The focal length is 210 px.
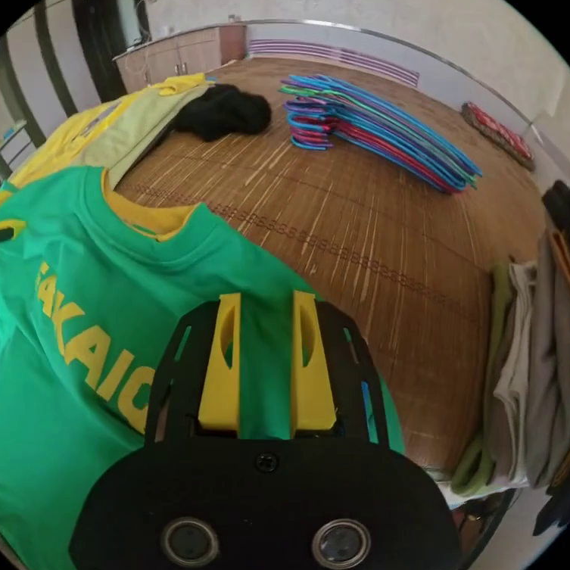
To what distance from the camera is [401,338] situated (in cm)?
20.8

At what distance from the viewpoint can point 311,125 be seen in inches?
12.23

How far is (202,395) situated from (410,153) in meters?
0.462

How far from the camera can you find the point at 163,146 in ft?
1.169

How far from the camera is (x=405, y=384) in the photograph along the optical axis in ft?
0.609

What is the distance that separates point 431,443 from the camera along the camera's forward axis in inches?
6.22

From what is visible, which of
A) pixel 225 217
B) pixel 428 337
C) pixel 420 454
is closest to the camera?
pixel 420 454

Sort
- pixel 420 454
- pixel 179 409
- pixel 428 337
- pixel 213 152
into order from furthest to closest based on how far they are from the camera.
pixel 213 152
pixel 428 337
pixel 420 454
pixel 179 409

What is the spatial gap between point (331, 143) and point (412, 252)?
0.853ft

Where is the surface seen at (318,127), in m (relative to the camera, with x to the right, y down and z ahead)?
(0.063, -0.275, 0.313)

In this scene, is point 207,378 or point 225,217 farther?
point 225,217

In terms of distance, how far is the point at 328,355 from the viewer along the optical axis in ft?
0.267

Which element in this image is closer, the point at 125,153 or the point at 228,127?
the point at 125,153

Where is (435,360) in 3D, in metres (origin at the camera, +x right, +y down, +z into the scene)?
(0.176, 0.083, 0.200)

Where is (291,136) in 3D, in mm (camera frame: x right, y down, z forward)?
(17, -297, 368)

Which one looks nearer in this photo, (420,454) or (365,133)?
(420,454)

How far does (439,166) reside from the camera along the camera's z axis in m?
0.285

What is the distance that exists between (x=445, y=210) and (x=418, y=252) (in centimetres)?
16.5

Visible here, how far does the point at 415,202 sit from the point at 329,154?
0.594ft

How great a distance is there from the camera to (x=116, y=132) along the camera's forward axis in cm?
28.3

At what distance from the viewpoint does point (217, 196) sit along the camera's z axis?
0.917 feet

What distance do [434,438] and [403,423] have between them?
53mm

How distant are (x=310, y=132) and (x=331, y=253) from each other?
250 millimetres
